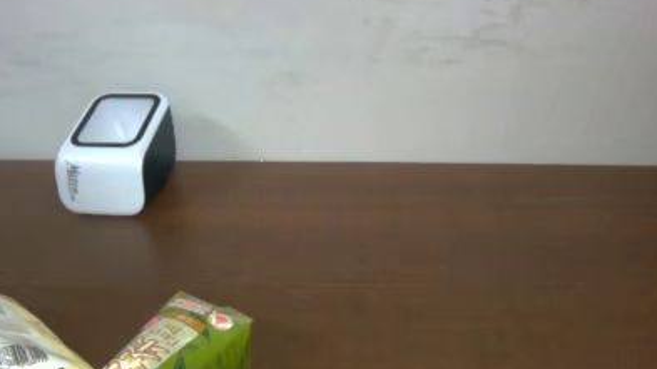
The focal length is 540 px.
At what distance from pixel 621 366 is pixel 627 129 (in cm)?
34.3

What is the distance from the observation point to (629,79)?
573mm

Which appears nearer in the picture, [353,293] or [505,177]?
[353,293]

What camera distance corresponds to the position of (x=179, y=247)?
475 mm

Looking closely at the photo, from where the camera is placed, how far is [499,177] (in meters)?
0.593

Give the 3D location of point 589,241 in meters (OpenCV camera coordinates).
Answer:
(0.226, 0.050, 0.471)

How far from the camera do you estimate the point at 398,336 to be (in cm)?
36.4

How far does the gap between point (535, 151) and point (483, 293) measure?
0.870ft

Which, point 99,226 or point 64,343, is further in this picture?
point 99,226

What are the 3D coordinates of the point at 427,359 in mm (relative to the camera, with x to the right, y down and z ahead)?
(63, 113, 344)

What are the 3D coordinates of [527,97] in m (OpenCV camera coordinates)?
(0.212, -0.092, 0.590)

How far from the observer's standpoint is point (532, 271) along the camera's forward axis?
17.05 inches

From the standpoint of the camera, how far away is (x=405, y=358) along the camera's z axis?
0.345 metres

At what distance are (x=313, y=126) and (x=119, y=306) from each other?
30.7cm

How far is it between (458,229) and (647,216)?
18.0 centimetres

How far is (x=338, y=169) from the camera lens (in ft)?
2.037

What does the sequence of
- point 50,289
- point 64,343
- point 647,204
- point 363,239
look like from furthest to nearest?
point 647,204 → point 363,239 → point 50,289 → point 64,343

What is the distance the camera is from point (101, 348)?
14.10 inches

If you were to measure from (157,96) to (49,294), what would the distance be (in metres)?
0.247

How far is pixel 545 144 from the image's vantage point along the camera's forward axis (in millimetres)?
611

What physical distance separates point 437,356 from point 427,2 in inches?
14.22

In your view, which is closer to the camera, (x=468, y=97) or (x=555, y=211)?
(x=555, y=211)

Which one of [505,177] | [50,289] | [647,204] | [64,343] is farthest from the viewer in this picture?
[505,177]
